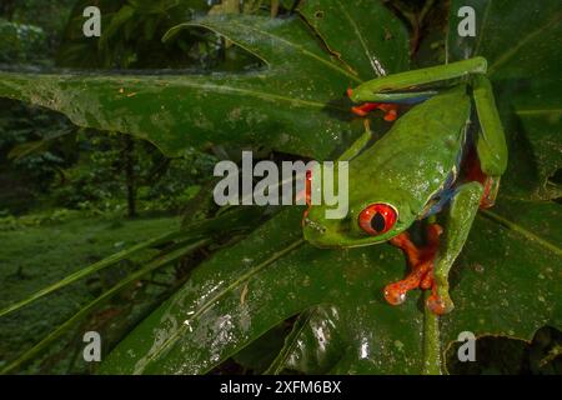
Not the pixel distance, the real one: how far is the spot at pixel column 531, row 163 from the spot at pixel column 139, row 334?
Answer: 87 millimetres
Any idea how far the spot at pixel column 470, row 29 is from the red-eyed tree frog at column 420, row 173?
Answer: 42 millimetres
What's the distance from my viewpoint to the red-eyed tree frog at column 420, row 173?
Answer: 154 millimetres
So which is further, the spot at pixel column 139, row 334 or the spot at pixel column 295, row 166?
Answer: the spot at pixel column 295, row 166
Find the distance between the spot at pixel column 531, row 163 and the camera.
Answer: 163 millimetres
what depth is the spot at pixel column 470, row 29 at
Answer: 175 millimetres
